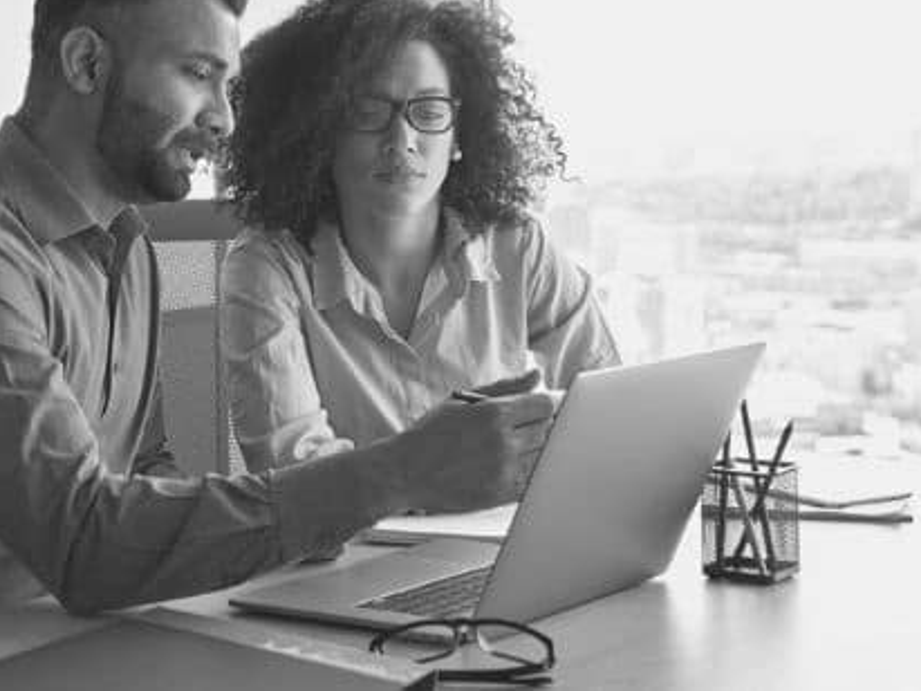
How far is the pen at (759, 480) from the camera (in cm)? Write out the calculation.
Opposite edges: (743, 400), (769, 582)
Actual size parallel to the image plane ≈ 18.7 cm
Size in the image = √((769 - 743)² + (582 - 400)²) = 184 px
Focal length ≈ 1680 px
Distance = focal length · actual size / size in the image = 1680 · 18.7 / 184 = 170.7 cm
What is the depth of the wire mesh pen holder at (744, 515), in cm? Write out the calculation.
Opposite edges: (743, 462), (743, 582)
Actual size parallel to the image plane ≈ 12.0 cm
Size in the image = 582 - 462 = 120 px
Distance = focal length · actual size / size in the image = 1680 · 12.0 / 120 = 168.0 cm
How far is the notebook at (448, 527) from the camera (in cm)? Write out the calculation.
Opposite edges: (358, 539), (512, 521)
Actual size parallel to the image plane ≈ 16.9 cm
Size in the image = √((512 - 358)² + (539 - 521)²) = 155 px
Distance = focal length · actual size / size in the image = 1680 · 16.9 / 155 = 183.2 cm
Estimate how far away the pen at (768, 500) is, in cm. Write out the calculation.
Opposite edges: (786, 422), (790, 575)
Actual size parallel to the image plane ≈ 15.3 cm
Size in the image = √((790 - 786)² + (575 - 422)²) = 153 px
Distance = focal length · actual size / size in the image = 1680 · 15.3 / 153 = 168.0 cm
